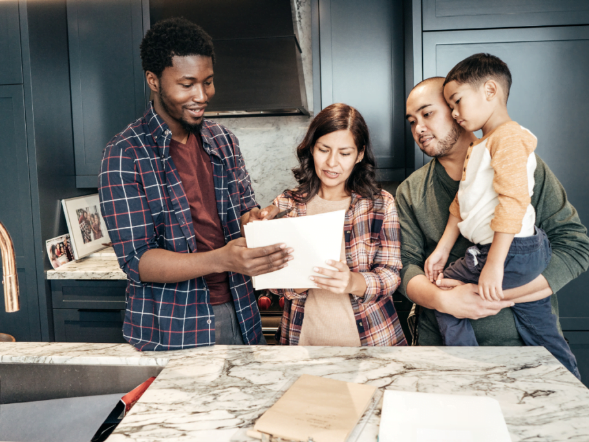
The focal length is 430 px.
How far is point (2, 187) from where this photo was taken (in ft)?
7.36

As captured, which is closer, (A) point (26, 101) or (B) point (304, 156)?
(B) point (304, 156)

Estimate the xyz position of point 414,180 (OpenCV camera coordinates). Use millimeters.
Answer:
(426, -143, 1553)

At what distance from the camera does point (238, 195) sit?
56.8 inches

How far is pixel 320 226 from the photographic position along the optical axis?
3.49 ft

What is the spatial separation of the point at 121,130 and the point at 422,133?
179 centimetres

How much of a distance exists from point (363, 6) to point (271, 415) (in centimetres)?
221

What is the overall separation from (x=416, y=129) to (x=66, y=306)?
6.53ft

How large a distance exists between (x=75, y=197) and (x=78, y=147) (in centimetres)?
29

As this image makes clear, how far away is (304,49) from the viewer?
257 centimetres

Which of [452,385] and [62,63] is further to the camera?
[62,63]

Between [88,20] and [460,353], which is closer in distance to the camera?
[460,353]

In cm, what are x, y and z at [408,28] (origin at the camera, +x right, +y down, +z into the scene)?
(57, -97, 219)

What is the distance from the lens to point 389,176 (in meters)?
2.44

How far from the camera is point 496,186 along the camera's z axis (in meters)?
1.18

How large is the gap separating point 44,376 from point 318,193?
98 centimetres

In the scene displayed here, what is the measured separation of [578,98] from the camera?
1971mm

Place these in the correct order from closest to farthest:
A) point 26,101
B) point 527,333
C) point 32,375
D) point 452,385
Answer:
point 452,385 → point 32,375 → point 527,333 → point 26,101

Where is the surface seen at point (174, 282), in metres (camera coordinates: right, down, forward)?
(-0.33, 0.17, 1.18)

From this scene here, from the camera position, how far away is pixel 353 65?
239 cm

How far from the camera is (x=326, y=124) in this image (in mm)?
1465

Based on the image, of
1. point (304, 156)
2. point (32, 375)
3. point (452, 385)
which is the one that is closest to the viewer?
point (452, 385)

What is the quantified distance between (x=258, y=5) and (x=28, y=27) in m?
1.17
